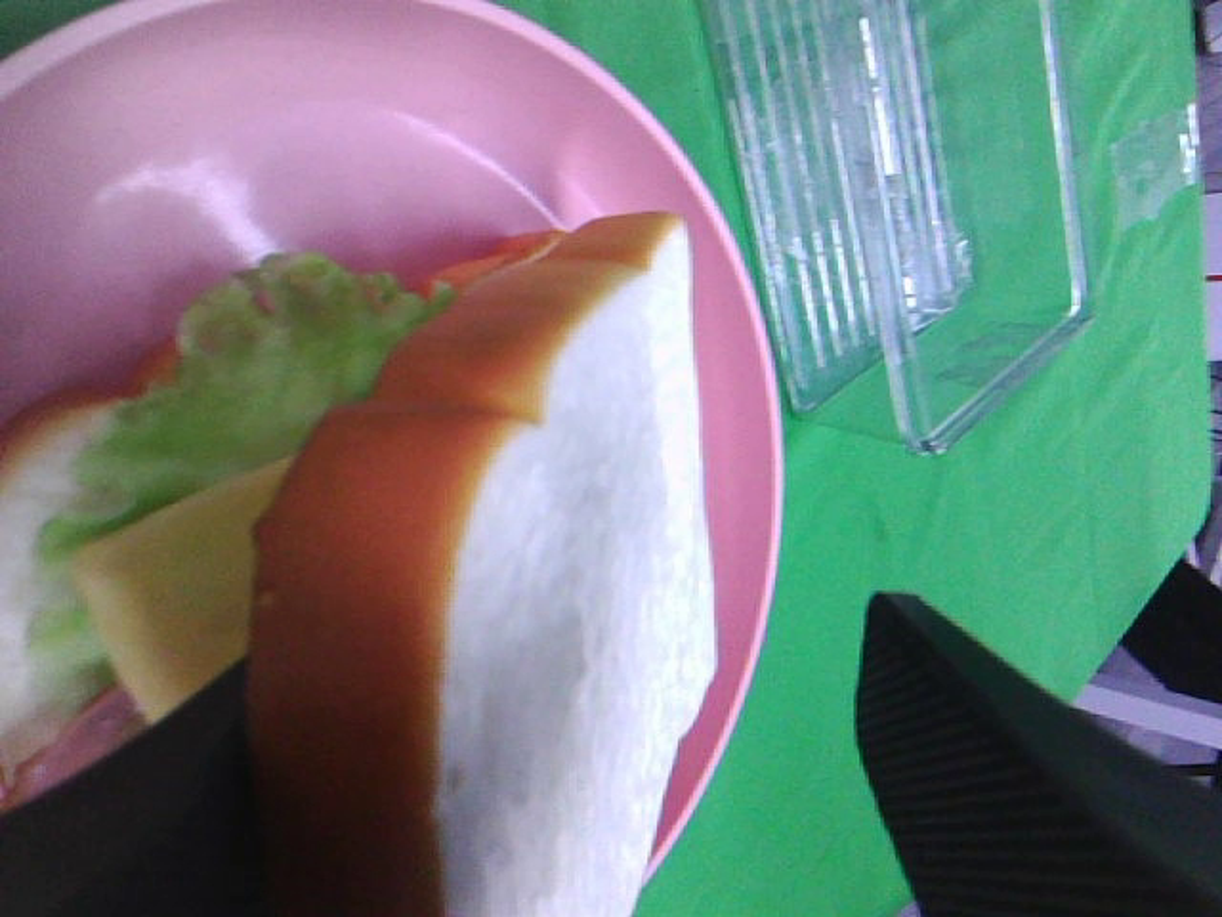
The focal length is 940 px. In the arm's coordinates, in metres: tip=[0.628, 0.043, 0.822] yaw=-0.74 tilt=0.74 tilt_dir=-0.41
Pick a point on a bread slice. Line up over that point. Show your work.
Bread slice: at (401, 539)
Spot straight below the gripper: (300, 520)
Offset right in the image ≈ -0.043 m (as if seen from straight overhead; perspective puts the point's pixel right of the landing spot)
Offset up in the image ≈ 0.030 m (as if seen from straight overhead; perspective puts the point's pixel below the landing spot)
Image right, in the arm's axes = (cos(yaw), sin(yaw)) = (cos(-0.74), sin(-0.74)) = (0.738, -0.674)
Image up, in the arm's axes = (-sin(yaw), cos(yaw)) = (0.674, 0.738)
Move = offset right × image right + offset up × image up = -0.043 × (0.738, -0.674) + 0.030 × (0.674, 0.738) = (-0.012, 0.051) m
Goal = tip + move = (0.628, 0.043) + (-0.012, 0.051) = (0.616, 0.094) m
Length of the move = √((-0.012)² + 0.051²) = 0.052 m
Lined up before the move (within 0.02 m)? 0.052 ≥ 0.02, so no
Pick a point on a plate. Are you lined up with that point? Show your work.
Plate: at (188, 138)
Spot straight below the gripper: (300, 520)
Offset right in the image ≈ -0.019 m
Offset up in the image ≈ 0.070 m
Image right, in the arm's axes = (cos(yaw), sin(yaw)) = (cos(-0.74), sin(-0.74)) = (0.738, -0.674)
Image up, in the arm's axes = (-sin(yaw), cos(yaw)) = (0.674, 0.738)
Move = offset right × image right + offset up × image up = -0.019 × (0.738, -0.674) + 0.070 × (0.674, 0.738) = (0.033, 0.064) m
Goal = tip + move = (0.628, 0.043) + (0.033, 0.064) = (0.661, 0.107) m
Length of the move = √(0.033² + 0.064²) = 0.072 m
Lined up (within 0.02 m)? 0.072 ≥ 0.02, so no
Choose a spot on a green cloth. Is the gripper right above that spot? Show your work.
Green cloth: at (1037, 533)
Spot straight below the gripper: (300, 520)
Offset right in the image ≈ 0.358 m
Offset up in the image ≈ -0.063 m
Image right, in the arm's axes = (cos(yaw), sin(yaw)) = (cos(-0.74), sin(-0.74)) = (0.738, -0.674)
Image up, in the arm's axes = (-sin(yaw), cos(yaw)) = (0.674, 0.738)
Move = offset right × image right + offset up × image up = 0.358 × (0.738, -0.674) + (-0.063) × (0.674, 0.738) = (0.222, -0.288) m
Goal = tip + move = (0.628, 0.043) + (0.222, -0.288) = (0.850, -0.245) m
Length of the move = √(0.222² + (-0.288)²) = 0.364 m
Lined up (within 0.02 m)? 0.364 ≥ 0.02, so no
